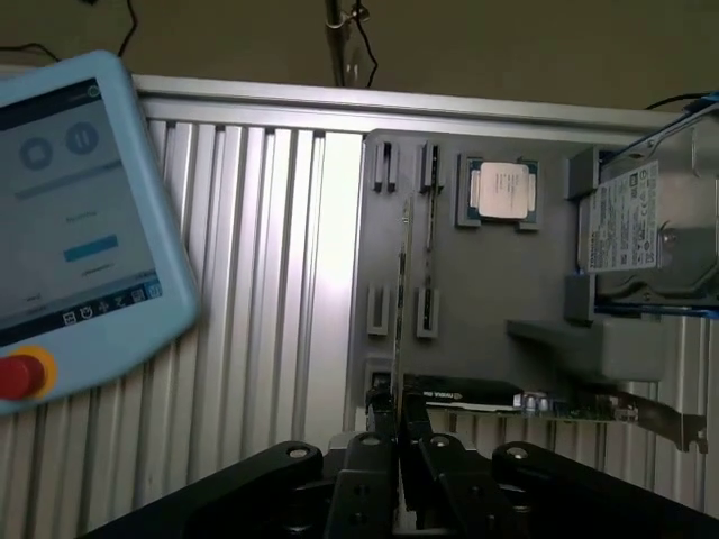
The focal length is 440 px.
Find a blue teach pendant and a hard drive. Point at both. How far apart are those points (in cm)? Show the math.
Blue teach pendant: pixel (66, 224), depth ≈ 31.0 cm
Hard drive: pixel (636, 219), depth ≈ 26.4 cm
Offset in the image plane ≈ 37.4 cm
Depth offset = 31.0 - 26.4 = 4.6 cm
Distance = √(offset in the image plane² + depth offset²) = √(37.4² + 4.6²) = 37.7 cm
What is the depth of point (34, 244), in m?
0.31
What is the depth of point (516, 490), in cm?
9.8
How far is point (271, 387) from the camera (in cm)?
34.2
